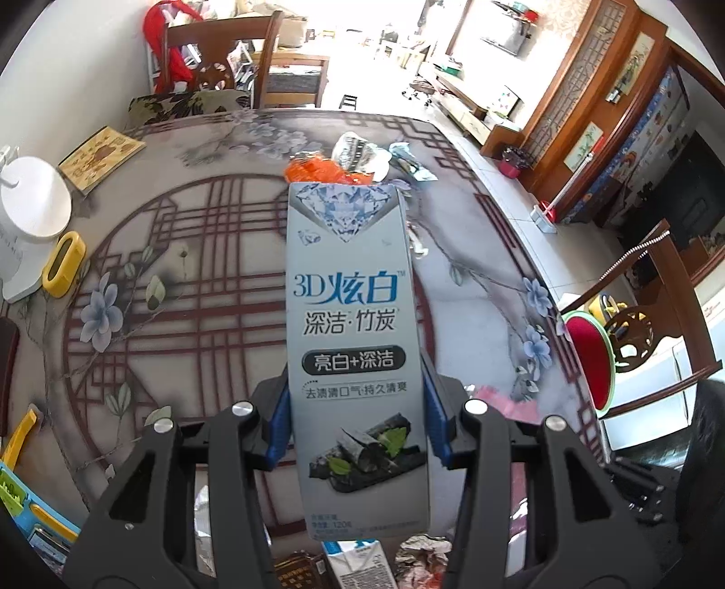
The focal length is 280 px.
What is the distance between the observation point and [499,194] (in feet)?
6.439

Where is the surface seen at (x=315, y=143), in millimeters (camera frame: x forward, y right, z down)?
(434, -78, -242)

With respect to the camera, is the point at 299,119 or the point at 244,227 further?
the point at 299,119

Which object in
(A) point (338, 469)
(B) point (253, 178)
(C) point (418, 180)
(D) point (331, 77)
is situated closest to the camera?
(A) point (338, 469)

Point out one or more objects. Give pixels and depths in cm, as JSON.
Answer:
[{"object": "round table", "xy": [218, 290], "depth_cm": 26.1}, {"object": "grey toothpaste box", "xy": [354, 345], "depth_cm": 9.6}]

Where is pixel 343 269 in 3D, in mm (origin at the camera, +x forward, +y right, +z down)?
(104, -6, -5)

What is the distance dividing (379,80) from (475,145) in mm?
1645

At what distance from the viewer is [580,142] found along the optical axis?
5.039 ft

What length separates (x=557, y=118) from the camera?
5.396 ft

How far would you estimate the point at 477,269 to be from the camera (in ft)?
1.172

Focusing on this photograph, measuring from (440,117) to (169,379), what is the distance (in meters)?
3.282

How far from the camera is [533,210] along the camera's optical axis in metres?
1.994

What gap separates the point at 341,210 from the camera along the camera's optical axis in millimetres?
110

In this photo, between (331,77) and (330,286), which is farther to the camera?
(331,77)

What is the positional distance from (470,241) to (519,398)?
0.230 metres

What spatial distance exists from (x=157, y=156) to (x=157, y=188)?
10.5cm

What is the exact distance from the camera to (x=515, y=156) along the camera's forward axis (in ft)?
6.590

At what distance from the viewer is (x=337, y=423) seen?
8.7 cm
